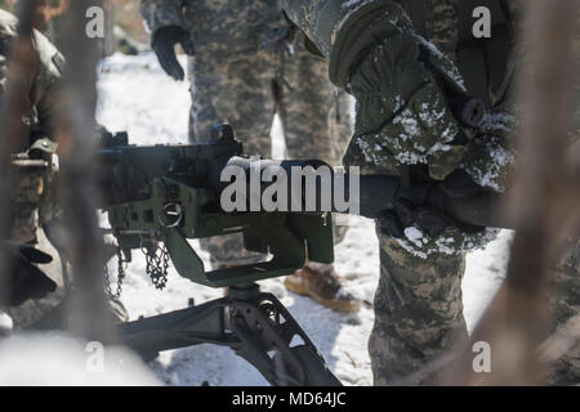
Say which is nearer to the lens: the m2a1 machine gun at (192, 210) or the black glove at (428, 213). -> black glove
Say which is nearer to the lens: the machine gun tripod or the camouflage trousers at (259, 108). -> machine gun tripod
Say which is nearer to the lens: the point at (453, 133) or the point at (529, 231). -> point at (529, 231)
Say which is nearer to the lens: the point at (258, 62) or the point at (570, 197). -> point at (570, 197)
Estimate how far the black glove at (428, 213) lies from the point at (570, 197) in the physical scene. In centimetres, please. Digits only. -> 42.1
